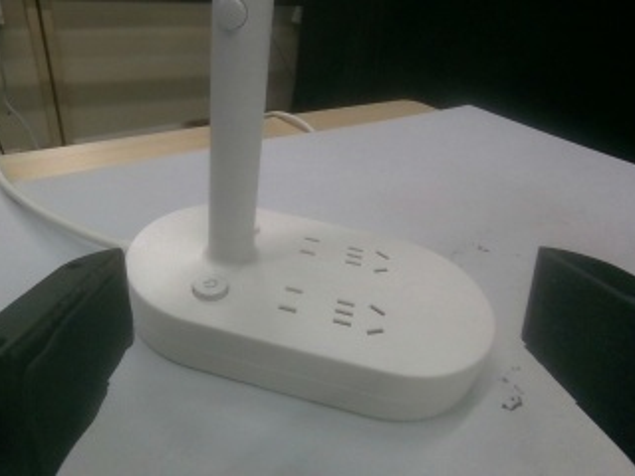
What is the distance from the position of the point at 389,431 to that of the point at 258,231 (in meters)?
0.116

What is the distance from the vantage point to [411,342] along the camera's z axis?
18.1 cm

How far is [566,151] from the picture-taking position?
52.2 centimetres

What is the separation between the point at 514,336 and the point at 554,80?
0.691 meters

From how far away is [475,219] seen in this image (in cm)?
34.5

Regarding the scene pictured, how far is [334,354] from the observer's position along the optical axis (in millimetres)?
169

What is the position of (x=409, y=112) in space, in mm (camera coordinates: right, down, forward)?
(131, -182, 631)

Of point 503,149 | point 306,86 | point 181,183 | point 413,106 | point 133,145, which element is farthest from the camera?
point 306,86

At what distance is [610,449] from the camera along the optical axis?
190 mm

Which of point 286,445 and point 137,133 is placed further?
point 137,133

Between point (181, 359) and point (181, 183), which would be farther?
point (181, 183)

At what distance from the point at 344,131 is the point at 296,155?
9.6 cm

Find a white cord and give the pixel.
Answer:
(12,189)

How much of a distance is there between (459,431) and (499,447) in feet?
0.053

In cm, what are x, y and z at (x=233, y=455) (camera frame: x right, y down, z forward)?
(-3.2, 8.1, 15.7)

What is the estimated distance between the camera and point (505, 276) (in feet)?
0.936

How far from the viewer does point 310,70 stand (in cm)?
146.3

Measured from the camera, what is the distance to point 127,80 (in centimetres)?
131.4

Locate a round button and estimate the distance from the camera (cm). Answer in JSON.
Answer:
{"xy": [209, 288], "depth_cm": 18.4}
